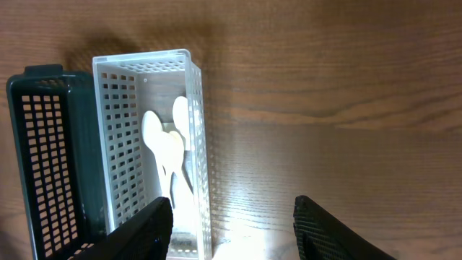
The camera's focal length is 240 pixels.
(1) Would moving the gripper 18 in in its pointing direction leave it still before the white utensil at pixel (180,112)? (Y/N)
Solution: N
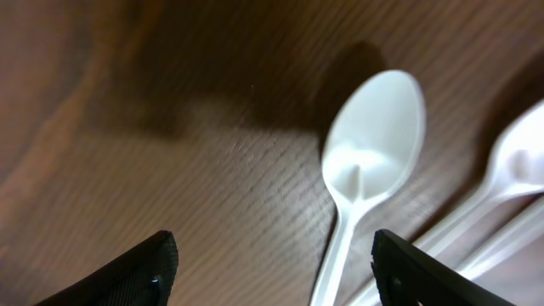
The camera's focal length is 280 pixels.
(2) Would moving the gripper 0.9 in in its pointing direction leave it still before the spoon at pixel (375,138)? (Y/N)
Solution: Y
